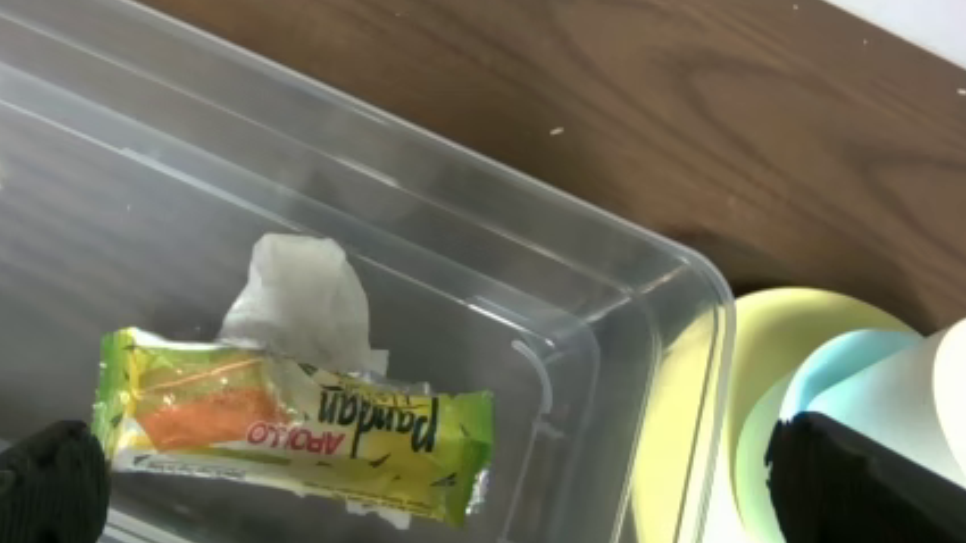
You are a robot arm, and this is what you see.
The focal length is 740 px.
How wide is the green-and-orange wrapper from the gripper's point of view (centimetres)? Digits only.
3.9
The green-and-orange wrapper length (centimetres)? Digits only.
13.0
